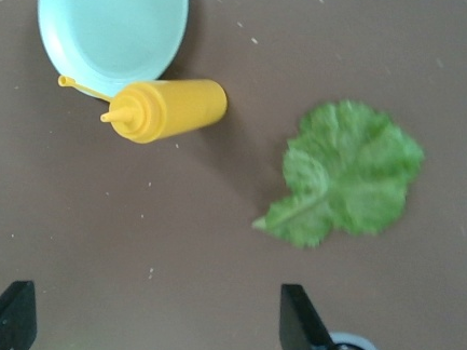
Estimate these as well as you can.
**To push the yellow squeeze bottle seen at 149,111 off the farther of the photo's left and right edges, which side of it do I poke, left or right?
A. left
B. right**
A

**From the camera's view, which side of the lettuce leaf should I push, left or right, to slide it toward the yellow squeeze bottle seen at 149,111?
A. right
B. left**
A

**Shifting the gripper to the camera's right: is that moving closer to the lettuce leaf?
A. yes
B. no**
A

